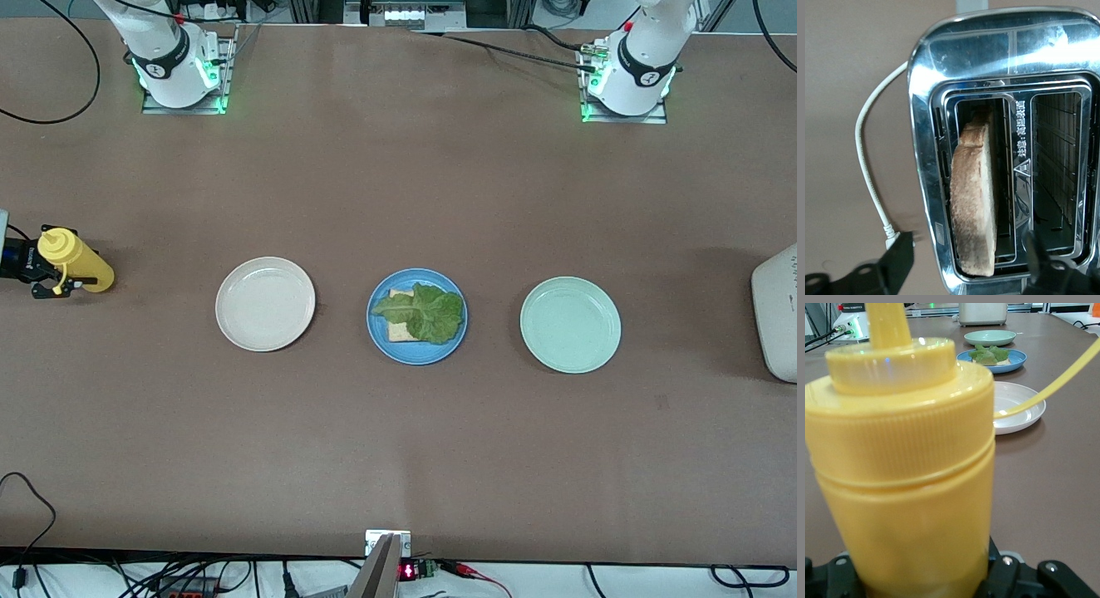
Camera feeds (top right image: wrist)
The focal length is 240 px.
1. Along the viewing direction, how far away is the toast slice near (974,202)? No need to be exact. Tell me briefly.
14 centimeters, roughly.
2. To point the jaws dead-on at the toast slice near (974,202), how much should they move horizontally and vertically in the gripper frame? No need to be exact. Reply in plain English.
0 centimeters right and 3 centimeters up in the gripper's own frame.
